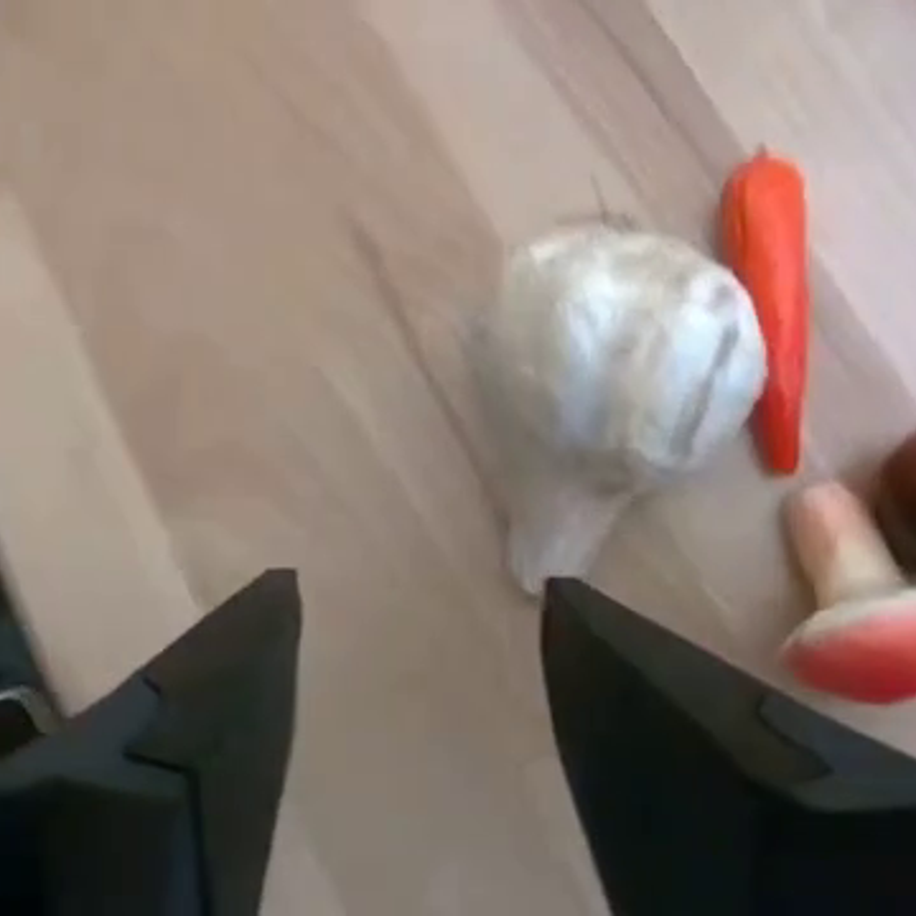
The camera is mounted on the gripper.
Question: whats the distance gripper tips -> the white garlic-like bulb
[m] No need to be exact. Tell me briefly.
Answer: Around 0.04 m, I'd say.

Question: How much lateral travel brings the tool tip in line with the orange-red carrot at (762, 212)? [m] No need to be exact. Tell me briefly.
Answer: Something like 0.06 m to the right.

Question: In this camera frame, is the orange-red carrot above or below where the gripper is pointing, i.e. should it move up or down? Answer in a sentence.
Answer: It's up.

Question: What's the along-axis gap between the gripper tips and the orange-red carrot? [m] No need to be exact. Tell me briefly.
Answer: Around 0.05 m forward.

